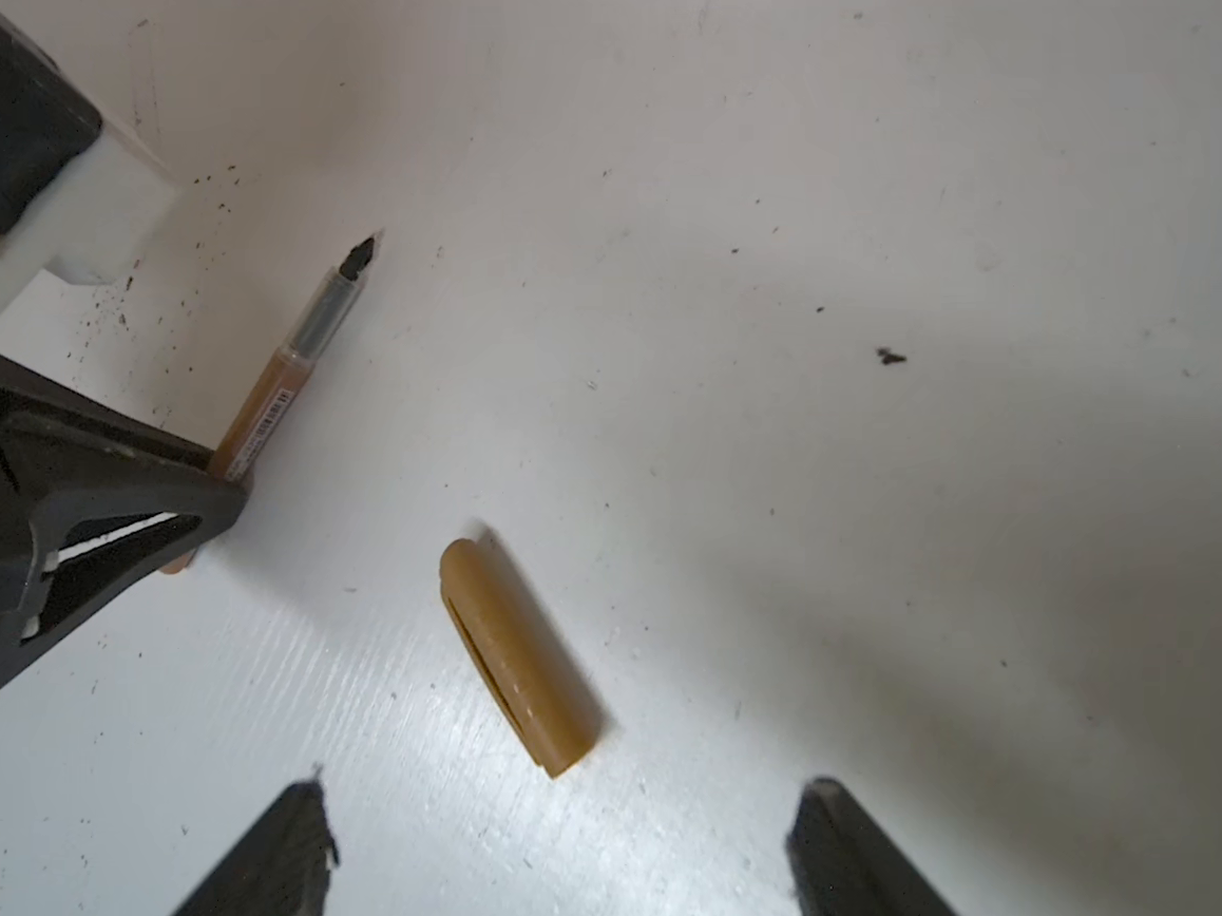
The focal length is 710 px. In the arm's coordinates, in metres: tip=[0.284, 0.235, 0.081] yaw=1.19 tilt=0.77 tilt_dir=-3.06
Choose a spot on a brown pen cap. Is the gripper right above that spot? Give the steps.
Brown pen cap: at (538, 689)
Where the gripper would land: (687, 729)
Offset right in the image ~ -0.033 m
Offset up in the image ~ 0.008 m
Image right, in the arm's axes = (cos(yaw), sin(yaw)) = (cos(1.19), sin(1.19)) = (0.372, 0.928)
Image up, in the arm's axes = (-sin(yaw), cos(yaw)) = (-0.928, 0.372)
Move = offset right * image right + offset up * image up = -0.033 * (0.372, 0.928) + 0.008 * (-0.928, 0.372) = (-0.020, -0.028) m
Goal = tip + move = (0.284, 0.235) + (-0.020, -0.028) = (0.264, 0.207) m
Length of the move = sqrt((-0.020)**2 + (-0.028)**2) = 0.034 m
Lined up (within 0.02 m)? 0.034 >= 0.02, so no
